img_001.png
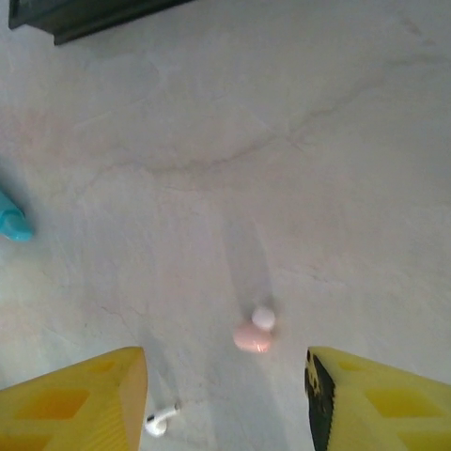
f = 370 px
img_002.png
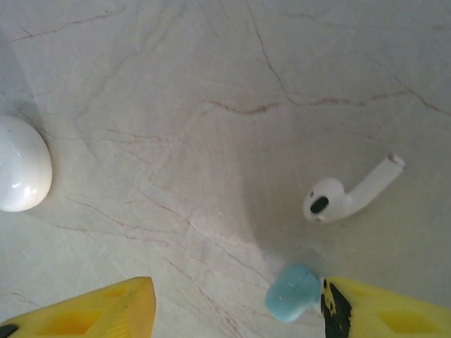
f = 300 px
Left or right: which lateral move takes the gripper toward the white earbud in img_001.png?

left

